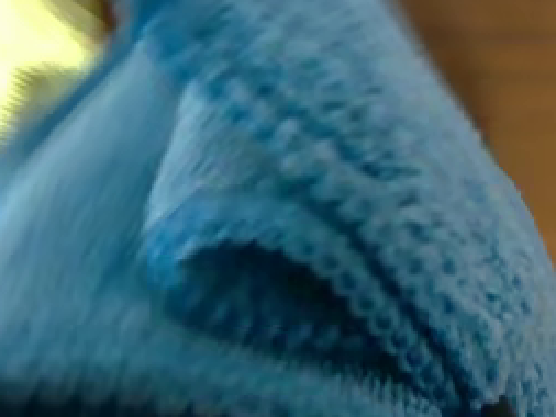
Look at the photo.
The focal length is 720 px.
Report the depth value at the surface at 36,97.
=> 19.8 cm
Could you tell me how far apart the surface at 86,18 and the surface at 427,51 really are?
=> 11.4 cm
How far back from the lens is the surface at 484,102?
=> 24.4 cm
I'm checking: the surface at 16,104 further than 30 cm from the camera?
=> No
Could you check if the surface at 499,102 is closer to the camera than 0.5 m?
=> Yes
